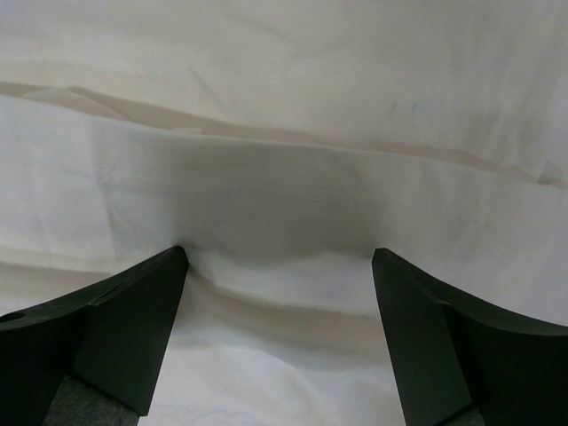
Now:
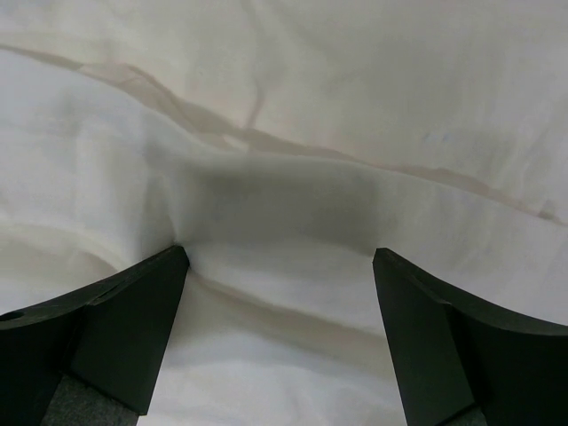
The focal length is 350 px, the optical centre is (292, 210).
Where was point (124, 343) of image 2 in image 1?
on the gripper
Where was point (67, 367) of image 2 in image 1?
on the gripper
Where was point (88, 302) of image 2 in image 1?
on the gripper
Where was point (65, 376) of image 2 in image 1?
on the gripper
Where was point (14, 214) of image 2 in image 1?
out of view
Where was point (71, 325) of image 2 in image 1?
on the gripper
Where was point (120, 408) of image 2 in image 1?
on the gripper
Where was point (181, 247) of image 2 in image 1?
on the gripper
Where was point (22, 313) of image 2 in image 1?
on the gripper
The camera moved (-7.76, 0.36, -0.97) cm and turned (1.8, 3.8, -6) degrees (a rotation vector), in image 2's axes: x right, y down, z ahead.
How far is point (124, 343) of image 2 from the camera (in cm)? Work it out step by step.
Match in image 1: it moves with the camera, so can't triangulate
Estimated depth ~ 9.8 cm
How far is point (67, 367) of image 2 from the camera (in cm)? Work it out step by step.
Match in image 1: it moves with the camera, so can't triangulate
Estimated depth ~ 7.3 cm
